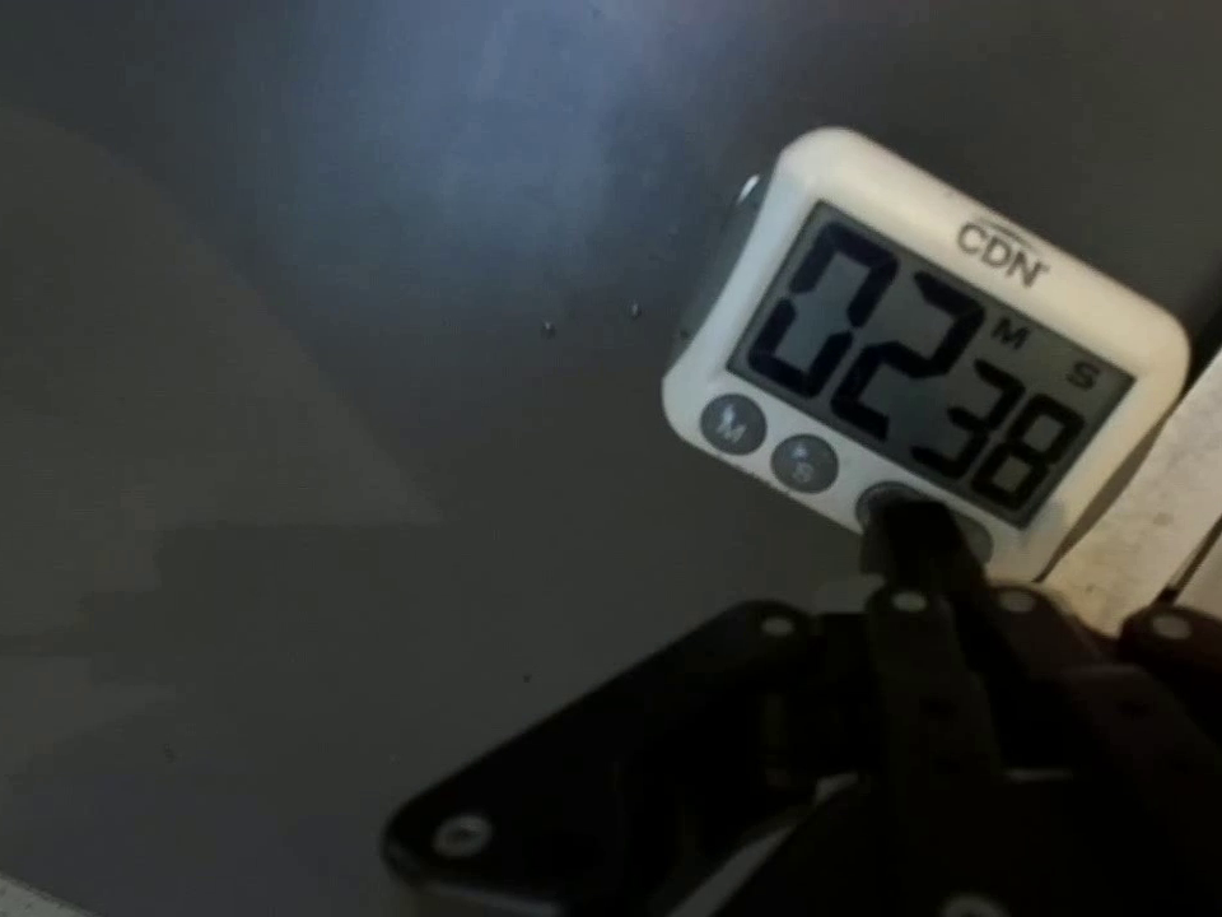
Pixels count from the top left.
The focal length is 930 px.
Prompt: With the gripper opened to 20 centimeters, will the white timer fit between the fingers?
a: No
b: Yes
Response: b: Yes

